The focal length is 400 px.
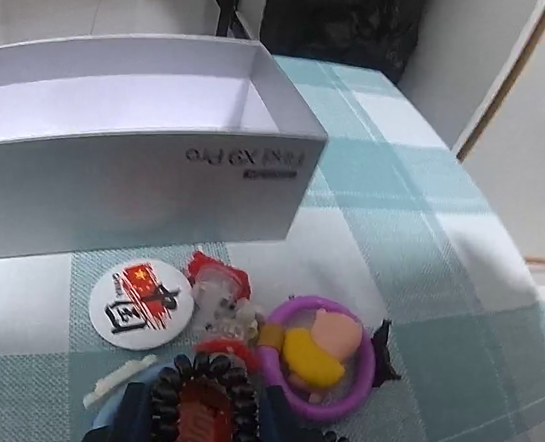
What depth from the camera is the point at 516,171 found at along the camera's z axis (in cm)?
53.7

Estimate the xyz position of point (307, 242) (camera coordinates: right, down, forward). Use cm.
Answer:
(1.8, 1.1, 20.1)

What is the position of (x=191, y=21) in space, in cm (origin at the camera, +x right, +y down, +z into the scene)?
(-28.5, -82.4, 146.9)

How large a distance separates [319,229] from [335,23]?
0.393 m

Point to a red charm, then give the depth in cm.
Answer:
(200,433), 11.2 cm

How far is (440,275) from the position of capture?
21.3 centimetres

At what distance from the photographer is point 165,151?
138 millimetres

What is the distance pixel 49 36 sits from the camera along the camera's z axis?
119.3cm

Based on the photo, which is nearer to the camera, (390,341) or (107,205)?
(107,205)

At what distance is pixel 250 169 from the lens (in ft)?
0.512

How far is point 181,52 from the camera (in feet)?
0.671

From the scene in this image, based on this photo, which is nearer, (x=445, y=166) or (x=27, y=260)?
(x=27, y=260)

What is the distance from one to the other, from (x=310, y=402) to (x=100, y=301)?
0.295 ft

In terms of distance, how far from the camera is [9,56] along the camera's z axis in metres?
0.166

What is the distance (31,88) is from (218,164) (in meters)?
0.126

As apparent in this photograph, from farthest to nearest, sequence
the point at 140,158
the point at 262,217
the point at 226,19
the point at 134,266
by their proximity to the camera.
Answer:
the point at 226,19 > the point at 262,217 > the point at 134,266 > the point at 140,158

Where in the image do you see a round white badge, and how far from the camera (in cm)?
(140, 304), 14.5 cm

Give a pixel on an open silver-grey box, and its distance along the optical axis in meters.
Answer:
(99, 195), 0.142 meters

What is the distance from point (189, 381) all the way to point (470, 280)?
0.179 meters

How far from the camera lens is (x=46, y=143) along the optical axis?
117 mm
